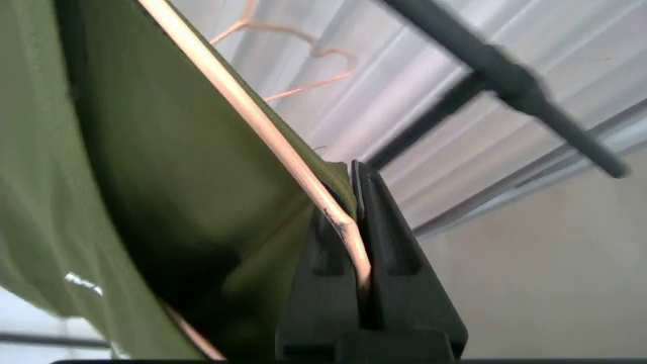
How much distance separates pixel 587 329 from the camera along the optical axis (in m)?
0.96

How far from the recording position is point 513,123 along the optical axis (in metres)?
1.18

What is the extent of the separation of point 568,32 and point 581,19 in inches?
1.50

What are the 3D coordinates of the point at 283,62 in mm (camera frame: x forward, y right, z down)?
(998, -109, -365)

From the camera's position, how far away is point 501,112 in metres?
1.12

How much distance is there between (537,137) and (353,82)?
76.0 centimetres

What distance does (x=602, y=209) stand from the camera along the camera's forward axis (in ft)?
3.41

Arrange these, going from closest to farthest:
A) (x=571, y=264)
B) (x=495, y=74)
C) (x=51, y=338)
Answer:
(x=495, y=74) → (x=51, y=338) → (x=571, y=264)

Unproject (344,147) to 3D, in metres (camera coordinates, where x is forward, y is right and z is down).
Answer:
(1.310, 0.100, -0.137)

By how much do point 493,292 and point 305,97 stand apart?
98.6cm

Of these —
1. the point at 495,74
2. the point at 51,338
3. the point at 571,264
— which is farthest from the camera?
the point at 571,264

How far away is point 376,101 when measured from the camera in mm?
1129

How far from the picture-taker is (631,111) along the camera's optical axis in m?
1.06

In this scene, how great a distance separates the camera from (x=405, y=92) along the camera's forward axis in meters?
1.09

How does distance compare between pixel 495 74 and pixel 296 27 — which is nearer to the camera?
pixel 495 74

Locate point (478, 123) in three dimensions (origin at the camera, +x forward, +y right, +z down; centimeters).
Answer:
(117.4, 57.9, -20.9)

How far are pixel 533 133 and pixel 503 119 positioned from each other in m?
0.17

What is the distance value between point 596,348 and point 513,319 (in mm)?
230

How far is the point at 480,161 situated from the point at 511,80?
117.4 cm

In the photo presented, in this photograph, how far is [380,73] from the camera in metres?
1.04

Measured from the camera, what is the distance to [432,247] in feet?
4.79

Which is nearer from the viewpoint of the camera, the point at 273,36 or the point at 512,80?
the point at 512,80

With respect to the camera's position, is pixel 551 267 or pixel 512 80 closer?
pixel 512 80
